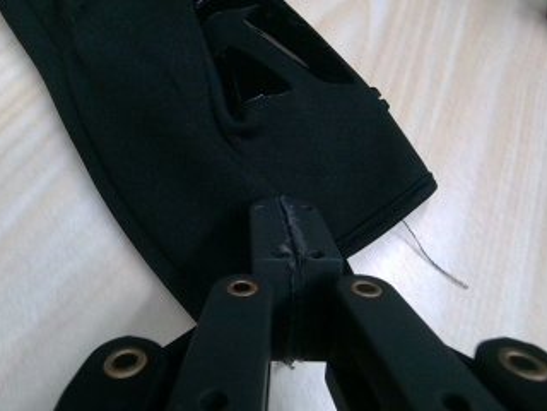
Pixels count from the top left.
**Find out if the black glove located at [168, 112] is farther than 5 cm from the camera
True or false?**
True.

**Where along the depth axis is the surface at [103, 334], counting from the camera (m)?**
0.096 m, roughly.

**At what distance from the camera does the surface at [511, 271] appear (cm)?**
13.8 cm or so.

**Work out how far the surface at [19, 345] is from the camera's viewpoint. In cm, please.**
9.0 cm or so.

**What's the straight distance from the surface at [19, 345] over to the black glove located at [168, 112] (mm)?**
About 73 mm apart.

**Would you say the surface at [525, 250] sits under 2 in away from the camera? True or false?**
False.

